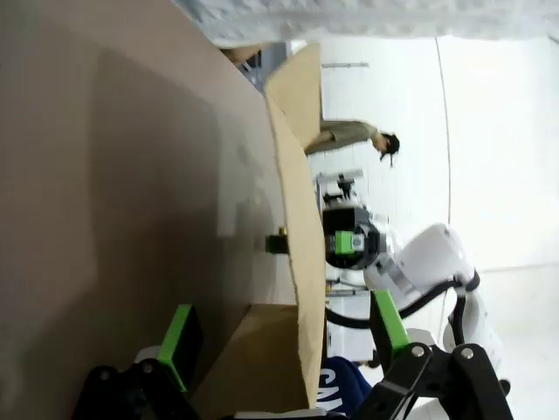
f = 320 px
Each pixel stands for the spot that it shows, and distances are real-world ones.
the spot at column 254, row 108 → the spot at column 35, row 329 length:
34.4 cm
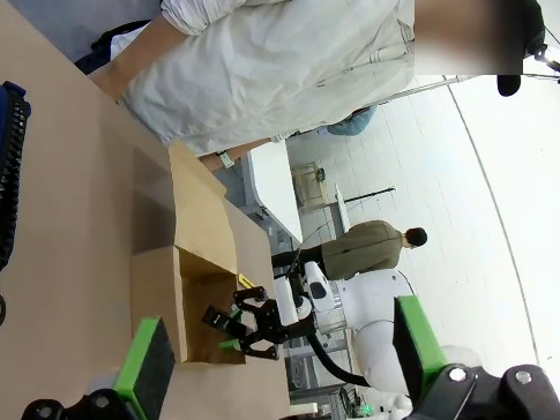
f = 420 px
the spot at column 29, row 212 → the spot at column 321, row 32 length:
55.3 cm
